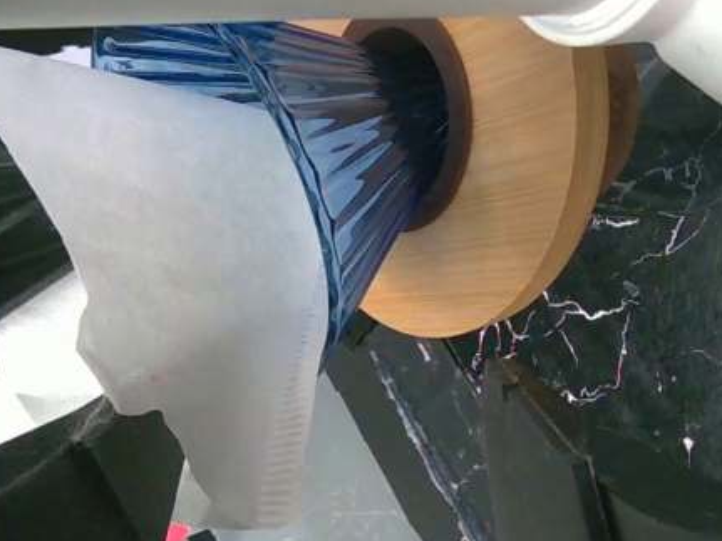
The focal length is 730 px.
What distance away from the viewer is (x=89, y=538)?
9.5 centimetres

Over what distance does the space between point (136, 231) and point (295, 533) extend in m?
0.55

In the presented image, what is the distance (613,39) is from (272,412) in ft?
0.29

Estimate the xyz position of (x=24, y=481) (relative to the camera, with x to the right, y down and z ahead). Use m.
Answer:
(-0.038, 0.024, 0.082)

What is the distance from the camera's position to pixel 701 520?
0.06 m

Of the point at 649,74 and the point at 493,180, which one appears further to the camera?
the point at 649,74

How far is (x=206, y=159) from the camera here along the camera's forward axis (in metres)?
0.14

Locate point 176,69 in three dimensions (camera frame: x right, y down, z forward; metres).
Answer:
(-0.040, -0.043, 0.159)

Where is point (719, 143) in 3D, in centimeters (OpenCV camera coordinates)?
(13.3, -4.7, 26.8)

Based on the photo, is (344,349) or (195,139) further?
(344,349)

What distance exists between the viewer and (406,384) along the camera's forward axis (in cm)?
45.9

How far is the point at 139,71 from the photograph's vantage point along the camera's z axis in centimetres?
15.8

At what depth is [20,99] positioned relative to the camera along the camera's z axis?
0.13m

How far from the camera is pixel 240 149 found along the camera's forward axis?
0.460ft

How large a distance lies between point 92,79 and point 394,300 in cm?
10.3

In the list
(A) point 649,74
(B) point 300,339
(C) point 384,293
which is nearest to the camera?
(B) point 300,339

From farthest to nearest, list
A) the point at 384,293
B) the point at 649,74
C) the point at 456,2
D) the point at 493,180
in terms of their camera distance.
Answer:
the point at 649,74, the point at 384,293, the point at 493,180, the point at 456,2

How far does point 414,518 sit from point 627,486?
0.42 metres

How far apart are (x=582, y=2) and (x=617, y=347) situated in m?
0.25

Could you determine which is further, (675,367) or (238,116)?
(675,367)

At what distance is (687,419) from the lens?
29.9 centimetres

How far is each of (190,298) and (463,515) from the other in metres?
0.35

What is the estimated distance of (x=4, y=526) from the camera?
0.07 meters
